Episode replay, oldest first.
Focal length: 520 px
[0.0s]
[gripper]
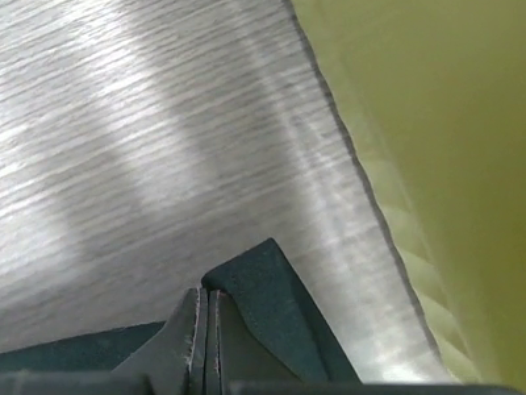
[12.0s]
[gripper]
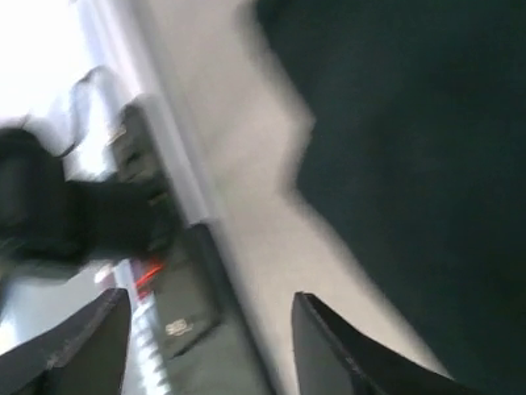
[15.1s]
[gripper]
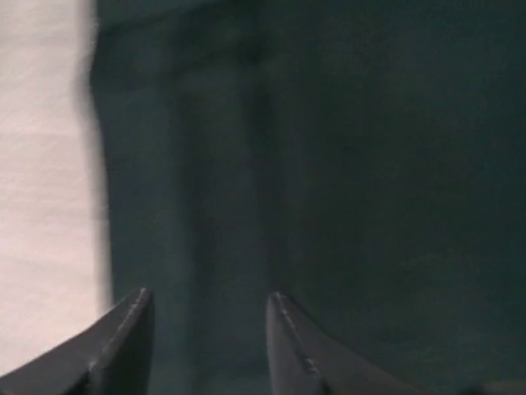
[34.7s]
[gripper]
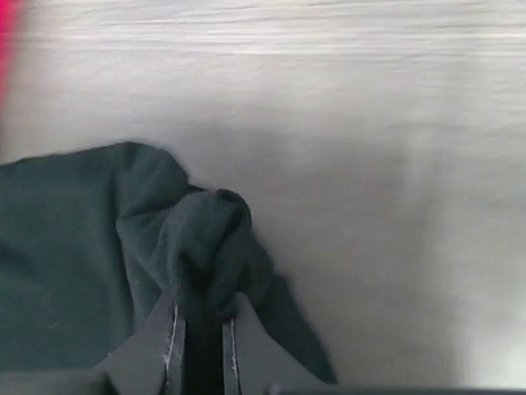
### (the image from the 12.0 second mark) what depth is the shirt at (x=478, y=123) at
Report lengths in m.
~0.21 m

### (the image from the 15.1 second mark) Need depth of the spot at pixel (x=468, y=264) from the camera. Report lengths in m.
~0.24 m

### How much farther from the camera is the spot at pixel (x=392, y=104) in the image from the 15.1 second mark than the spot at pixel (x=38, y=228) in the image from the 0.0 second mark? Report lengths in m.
0.06 m

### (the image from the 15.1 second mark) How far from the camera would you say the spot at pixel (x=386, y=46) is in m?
~0.26 m

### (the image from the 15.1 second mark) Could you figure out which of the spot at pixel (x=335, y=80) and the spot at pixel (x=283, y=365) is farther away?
the spot at pixel (x=335, y=80)

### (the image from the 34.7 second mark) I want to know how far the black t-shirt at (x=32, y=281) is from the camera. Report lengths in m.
~0.22 m

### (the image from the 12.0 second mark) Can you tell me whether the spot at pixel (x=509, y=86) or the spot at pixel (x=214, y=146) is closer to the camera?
the spot at pixel (x=509, y=86)

